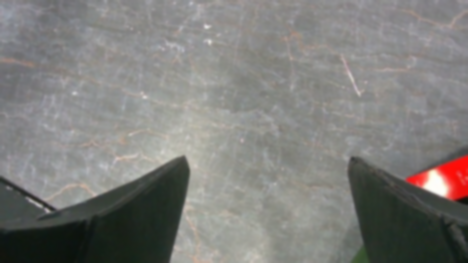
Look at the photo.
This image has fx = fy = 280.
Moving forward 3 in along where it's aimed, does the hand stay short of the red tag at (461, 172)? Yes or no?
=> Yes.
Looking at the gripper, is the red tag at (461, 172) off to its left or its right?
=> Right.
